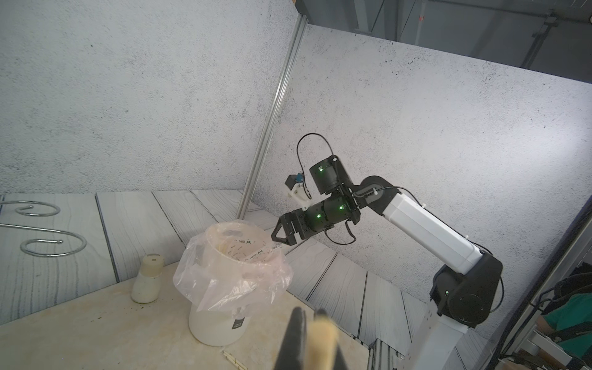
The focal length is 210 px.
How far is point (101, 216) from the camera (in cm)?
48.9
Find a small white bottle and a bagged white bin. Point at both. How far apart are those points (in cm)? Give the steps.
Small white bottle: pixel (147, 279), depth ≈ 52.6 cm
Bagged white bin: pixel (214, 326), depth ≈ 49.3 cm
Difference in the image plane ≈ 20.8 cm
Depth difference = 52.6 − 49.3 = 3.3 cm
Distance = √(difference in the image plane² + depth difference²) = √(20.8² + 3.3²) = 21.1 cm
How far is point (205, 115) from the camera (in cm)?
62.9
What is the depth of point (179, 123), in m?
0.572
